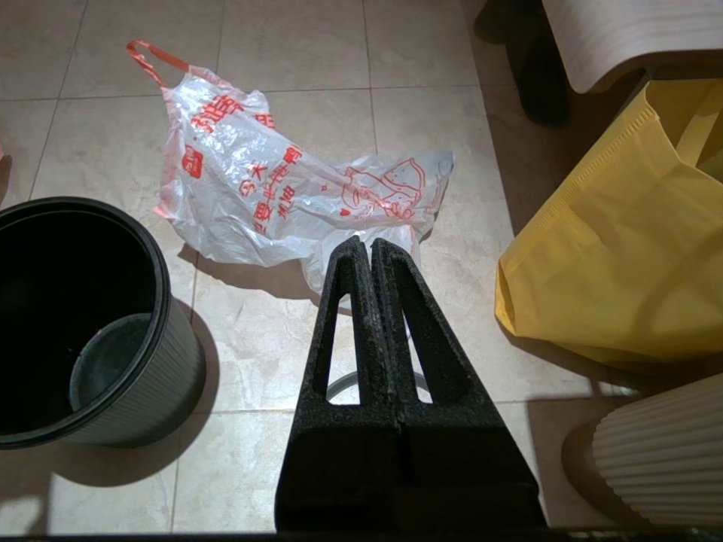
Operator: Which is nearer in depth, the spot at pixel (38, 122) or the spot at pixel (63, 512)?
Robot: The spot at pixel (63, 512).
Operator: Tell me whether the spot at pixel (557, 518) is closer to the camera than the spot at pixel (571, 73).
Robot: No.
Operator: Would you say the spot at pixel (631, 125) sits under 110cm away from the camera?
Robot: Yes.
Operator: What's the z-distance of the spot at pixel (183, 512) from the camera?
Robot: 60.6cm.
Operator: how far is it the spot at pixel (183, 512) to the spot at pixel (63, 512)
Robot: 15.6cm.
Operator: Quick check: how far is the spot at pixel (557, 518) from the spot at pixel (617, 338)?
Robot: 25.1cm.
